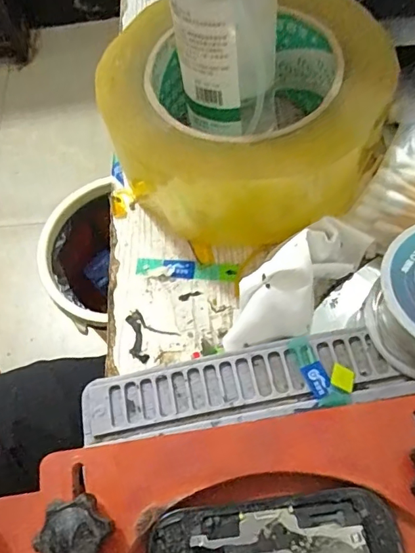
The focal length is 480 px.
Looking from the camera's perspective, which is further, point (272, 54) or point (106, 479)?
point (272, 54)

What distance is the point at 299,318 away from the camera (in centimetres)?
19.2

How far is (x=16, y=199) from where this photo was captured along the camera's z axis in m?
1.19

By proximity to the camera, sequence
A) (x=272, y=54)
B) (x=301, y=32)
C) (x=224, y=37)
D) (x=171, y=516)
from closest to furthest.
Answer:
(x=171, y=516), (x=224, y=37), (x=272, y=54), (x=301, y=32)

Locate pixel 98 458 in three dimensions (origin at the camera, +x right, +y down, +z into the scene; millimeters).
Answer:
(-37, 62, 157)

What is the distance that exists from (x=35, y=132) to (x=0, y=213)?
0.28 meters

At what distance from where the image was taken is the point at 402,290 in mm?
167

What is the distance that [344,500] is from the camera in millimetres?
150

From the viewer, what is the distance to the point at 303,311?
0.19 meters

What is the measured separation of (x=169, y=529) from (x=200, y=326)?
3.31 inches

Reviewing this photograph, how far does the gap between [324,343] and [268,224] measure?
58 mm

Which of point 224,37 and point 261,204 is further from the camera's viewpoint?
point 261,204

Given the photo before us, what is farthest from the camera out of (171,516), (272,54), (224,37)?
(272,54)

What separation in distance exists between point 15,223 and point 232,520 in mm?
1118

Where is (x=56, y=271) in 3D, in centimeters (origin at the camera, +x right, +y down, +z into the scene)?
(-24.5, -0.8, 76.7)

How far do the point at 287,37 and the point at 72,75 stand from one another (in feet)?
4.24

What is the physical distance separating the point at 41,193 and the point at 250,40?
1096 mm

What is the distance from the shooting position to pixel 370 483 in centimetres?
15.2

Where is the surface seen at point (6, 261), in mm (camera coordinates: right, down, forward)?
(-466, -34, 1100)

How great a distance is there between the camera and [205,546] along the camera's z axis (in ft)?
0.47

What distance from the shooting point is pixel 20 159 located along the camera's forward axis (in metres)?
1.26

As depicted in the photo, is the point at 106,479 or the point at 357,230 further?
the point at 357,230

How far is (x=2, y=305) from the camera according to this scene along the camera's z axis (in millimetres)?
1059
